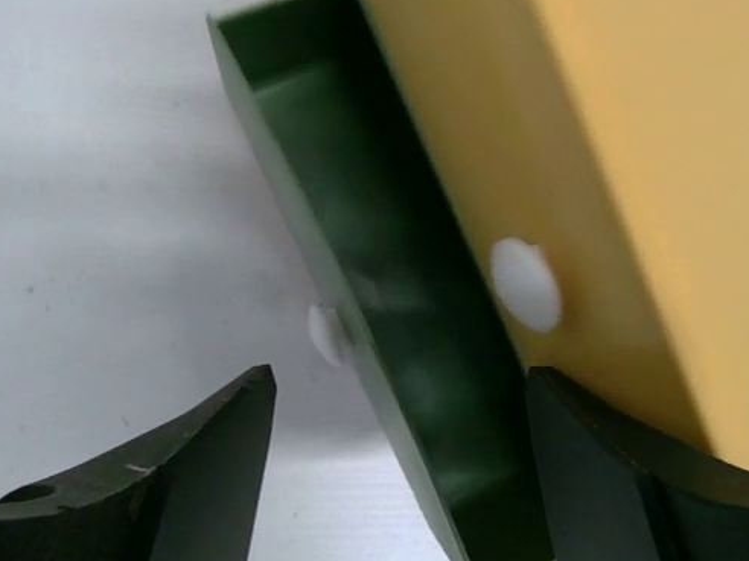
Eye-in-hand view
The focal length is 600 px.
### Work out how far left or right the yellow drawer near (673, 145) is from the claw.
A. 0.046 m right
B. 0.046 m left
A

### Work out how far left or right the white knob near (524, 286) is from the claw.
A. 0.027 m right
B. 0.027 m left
A

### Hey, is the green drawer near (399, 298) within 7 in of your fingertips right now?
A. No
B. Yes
B

